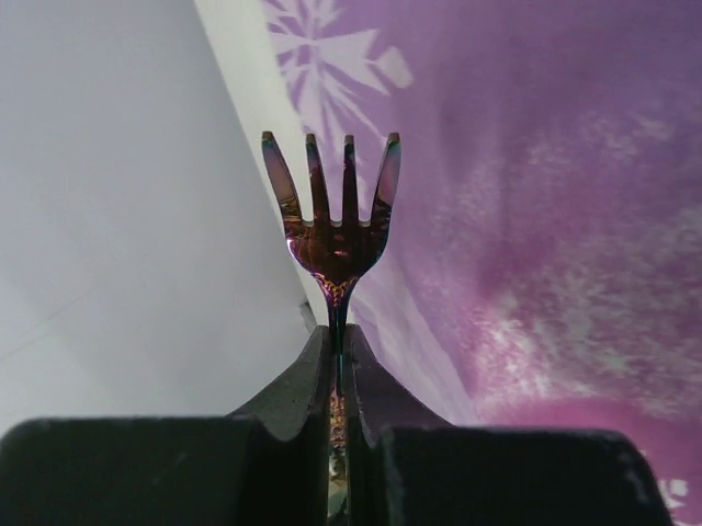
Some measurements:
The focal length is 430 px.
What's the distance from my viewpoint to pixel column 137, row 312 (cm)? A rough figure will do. 52
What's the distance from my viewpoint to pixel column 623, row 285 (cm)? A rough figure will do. 9
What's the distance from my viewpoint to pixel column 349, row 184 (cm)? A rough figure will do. 11
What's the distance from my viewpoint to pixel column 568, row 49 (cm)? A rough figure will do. 7
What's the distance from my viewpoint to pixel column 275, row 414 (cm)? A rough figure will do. 7
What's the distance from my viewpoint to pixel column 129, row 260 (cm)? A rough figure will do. 48
